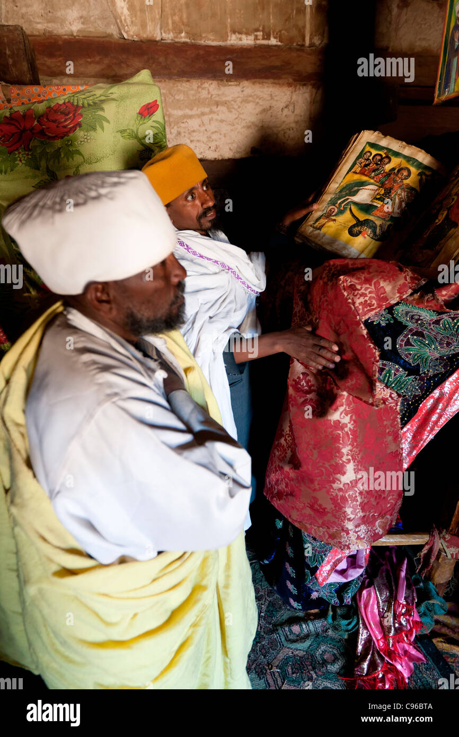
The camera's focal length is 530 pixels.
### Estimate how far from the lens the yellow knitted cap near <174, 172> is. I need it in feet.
Looks like 6.2 ft.

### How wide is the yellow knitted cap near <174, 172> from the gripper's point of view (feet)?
Maybe 0.6 ft.

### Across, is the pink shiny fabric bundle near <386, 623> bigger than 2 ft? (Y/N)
N

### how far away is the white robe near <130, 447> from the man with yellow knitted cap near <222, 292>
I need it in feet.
Close to 3.1 ft.

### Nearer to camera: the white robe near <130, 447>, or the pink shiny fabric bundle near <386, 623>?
The white robe.

